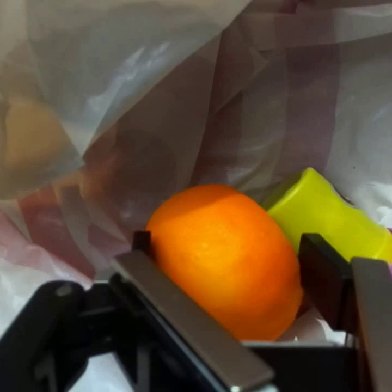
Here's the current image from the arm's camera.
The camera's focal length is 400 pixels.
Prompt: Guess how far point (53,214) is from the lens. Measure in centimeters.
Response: ~20.6 cm

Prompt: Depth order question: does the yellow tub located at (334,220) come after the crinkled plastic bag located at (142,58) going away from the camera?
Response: yes

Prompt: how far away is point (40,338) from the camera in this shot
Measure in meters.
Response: ~0.086 m

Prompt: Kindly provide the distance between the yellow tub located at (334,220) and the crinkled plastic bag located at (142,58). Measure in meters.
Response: ~0.103 m

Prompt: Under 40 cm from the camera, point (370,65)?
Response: yes

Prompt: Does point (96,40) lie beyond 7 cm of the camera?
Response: yes

